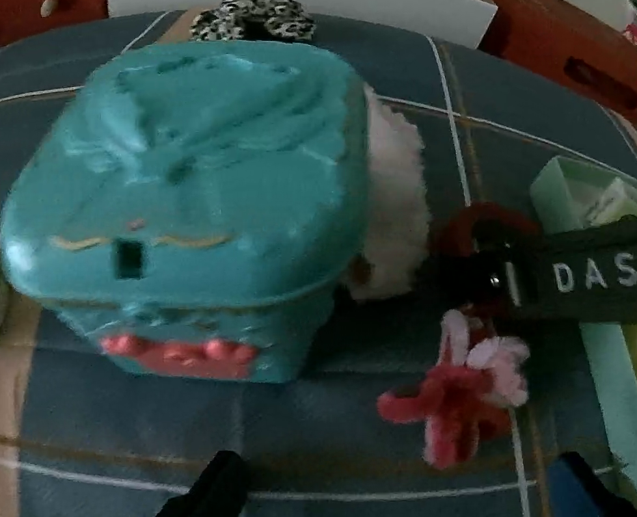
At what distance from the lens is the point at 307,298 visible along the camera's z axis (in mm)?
76

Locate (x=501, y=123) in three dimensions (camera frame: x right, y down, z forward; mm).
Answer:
(120, -100, 248)

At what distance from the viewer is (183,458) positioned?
115 mm

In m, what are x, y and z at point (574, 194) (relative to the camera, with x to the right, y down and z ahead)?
(0.148, -0.046, 0.203)

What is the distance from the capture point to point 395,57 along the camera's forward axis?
27.8 cm

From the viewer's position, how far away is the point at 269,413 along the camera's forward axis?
0.13m

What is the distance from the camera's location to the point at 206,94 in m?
0.08

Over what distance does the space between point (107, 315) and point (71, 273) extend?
1.5 centimetres

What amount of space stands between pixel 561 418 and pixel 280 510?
0.387 ft

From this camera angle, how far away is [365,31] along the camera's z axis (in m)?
0.30

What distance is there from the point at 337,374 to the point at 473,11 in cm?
39.6

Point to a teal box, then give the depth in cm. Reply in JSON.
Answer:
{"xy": [189, 205], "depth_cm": 6.7}

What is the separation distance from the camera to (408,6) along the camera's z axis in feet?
1.13

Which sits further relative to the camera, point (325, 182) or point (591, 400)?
point (591, 400)

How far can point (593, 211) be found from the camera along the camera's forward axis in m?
0.17

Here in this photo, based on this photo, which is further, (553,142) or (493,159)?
(553,142)

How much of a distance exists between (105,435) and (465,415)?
122mm

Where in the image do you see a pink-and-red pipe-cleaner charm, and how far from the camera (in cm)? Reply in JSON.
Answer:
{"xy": [456, 404], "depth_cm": 11.2}

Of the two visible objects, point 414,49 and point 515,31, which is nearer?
point 414,49
